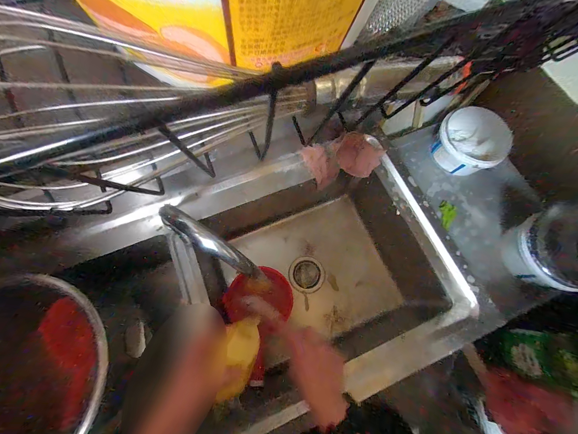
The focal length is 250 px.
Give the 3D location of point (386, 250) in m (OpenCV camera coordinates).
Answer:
(0.272, 0.092, 0.685)

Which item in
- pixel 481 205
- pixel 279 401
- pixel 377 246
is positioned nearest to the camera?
pixel 279 401

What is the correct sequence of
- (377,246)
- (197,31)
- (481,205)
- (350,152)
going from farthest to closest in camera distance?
1. (481,205)
2. (377,246)
3. (350,152)
4. (197,31)

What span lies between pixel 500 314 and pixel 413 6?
895 mm

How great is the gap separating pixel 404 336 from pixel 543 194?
0.554 m

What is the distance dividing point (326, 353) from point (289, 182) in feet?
1.618

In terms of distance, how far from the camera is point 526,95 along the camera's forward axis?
2.307ft

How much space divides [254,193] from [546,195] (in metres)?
0.764

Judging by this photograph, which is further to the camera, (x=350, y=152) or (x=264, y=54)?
(x=350, y=152)

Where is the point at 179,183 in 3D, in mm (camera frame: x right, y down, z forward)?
(-256, -79, 576)

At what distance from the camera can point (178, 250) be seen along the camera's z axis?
55.0 cm

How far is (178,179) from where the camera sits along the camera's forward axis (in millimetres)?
572

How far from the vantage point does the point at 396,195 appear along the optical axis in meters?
0.633

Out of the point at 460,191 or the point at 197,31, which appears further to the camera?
the point at 460,191

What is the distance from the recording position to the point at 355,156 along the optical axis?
65.3 cm

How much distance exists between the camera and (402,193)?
626 millimetres

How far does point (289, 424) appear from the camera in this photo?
0.474 meters

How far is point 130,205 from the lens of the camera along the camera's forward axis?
1.952ft

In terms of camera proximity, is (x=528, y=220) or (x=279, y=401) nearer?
(x=279, y=401)

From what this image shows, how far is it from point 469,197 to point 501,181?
0.102 metres

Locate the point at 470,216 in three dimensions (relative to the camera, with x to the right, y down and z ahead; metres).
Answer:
(0.574, -0.003, 0.781)

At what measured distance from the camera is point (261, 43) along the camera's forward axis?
0.119m

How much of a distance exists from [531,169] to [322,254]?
64.7cm
